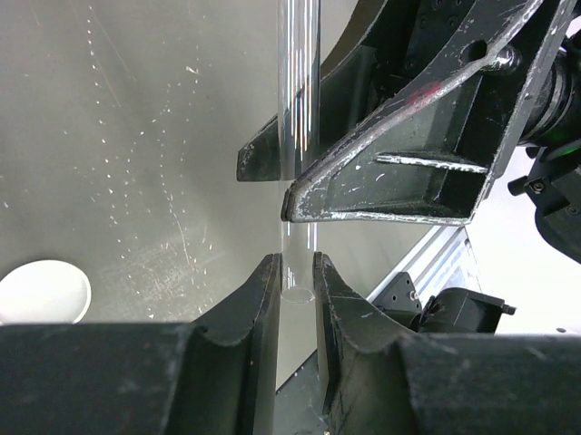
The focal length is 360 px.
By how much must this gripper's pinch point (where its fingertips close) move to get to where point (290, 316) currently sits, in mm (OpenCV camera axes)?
(-6, 84, 220)

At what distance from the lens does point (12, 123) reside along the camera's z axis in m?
0.236

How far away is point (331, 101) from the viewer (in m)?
0.153

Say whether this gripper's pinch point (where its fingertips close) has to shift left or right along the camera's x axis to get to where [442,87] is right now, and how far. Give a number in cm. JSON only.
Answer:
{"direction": "right", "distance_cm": 4.7}

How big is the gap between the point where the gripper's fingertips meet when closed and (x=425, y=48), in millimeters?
110

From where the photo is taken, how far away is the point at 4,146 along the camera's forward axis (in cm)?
23.1

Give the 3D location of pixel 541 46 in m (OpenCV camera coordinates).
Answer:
(0.082, -0.057, 0.117)

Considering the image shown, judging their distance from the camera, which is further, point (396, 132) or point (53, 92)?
point (53, 92)

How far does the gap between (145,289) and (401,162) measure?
0.231 meters

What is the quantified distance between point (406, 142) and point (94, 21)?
0.917 feet

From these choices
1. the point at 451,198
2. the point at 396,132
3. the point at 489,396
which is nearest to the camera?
the point at 489,396

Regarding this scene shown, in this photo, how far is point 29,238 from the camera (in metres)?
0.234

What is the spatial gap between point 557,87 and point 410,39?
0.247 feet

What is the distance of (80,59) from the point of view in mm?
267

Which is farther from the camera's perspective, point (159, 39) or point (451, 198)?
point (159, 39)

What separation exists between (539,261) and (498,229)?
81mm

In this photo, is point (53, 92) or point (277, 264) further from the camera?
point (53, 92)

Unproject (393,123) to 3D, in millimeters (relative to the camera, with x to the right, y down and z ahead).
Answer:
(33, -31, 118)

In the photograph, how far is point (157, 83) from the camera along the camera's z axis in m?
0.304

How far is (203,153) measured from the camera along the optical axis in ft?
1.070

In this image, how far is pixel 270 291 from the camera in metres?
0.102

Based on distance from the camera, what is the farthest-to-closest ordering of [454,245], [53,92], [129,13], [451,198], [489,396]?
[454,245] → [129,13] → [53,92] → [451,198] → [489,396]

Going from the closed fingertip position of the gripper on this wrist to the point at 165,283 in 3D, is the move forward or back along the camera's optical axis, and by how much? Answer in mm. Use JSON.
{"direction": "forward", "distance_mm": 141}

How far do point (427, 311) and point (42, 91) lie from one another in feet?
1.278

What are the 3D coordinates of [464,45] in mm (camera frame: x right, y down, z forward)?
(56, -57, 116)

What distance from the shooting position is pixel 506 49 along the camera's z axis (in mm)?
118

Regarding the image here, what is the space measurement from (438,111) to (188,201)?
235 mm
